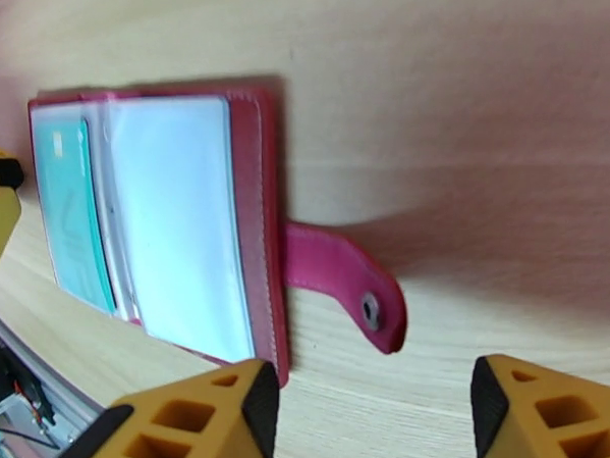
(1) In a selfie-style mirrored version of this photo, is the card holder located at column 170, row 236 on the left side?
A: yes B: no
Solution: B
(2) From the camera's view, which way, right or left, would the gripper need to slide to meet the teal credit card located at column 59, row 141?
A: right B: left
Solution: B
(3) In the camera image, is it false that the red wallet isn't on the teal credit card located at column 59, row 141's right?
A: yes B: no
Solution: A
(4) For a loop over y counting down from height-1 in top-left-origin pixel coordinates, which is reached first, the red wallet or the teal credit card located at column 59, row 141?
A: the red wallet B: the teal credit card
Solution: A
